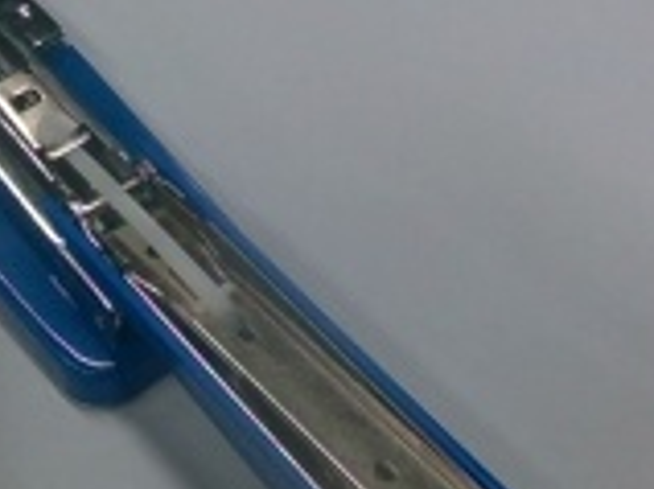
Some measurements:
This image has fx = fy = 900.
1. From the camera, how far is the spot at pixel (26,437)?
17.1 cm.
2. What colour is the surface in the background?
The surface is grey.
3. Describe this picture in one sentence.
A close-up shows an opened blue stapler with its metal inner parts exposed, resting on a plain grey surface.
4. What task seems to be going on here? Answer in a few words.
Possibly loading or checking a stapler.
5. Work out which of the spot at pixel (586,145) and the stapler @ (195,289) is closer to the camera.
The stapler @ (195,289).
